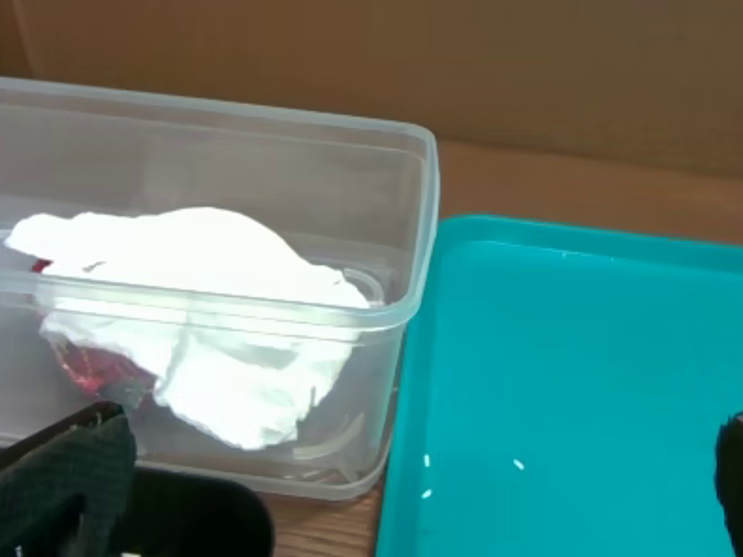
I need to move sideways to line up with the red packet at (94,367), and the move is 5.4 inches left.
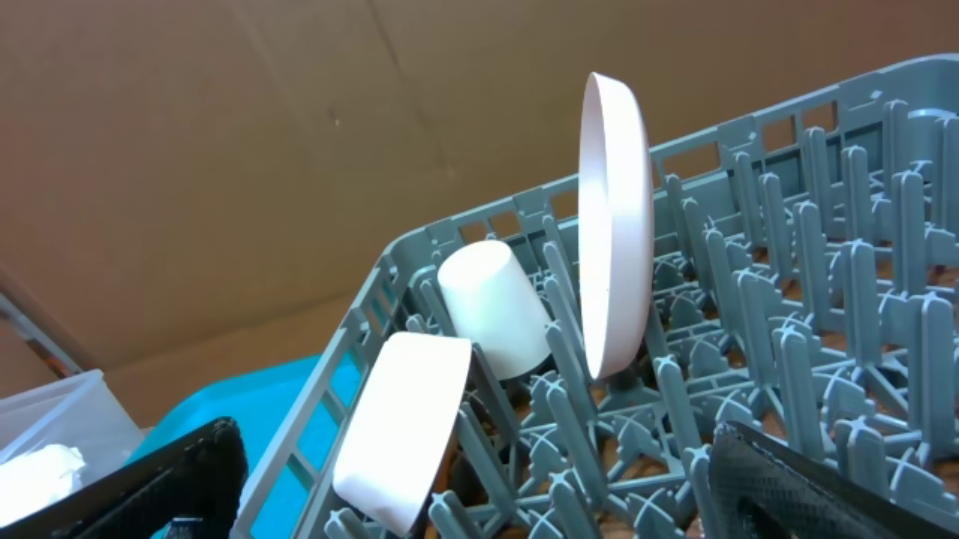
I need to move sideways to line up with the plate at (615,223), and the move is 2.3 inches right.
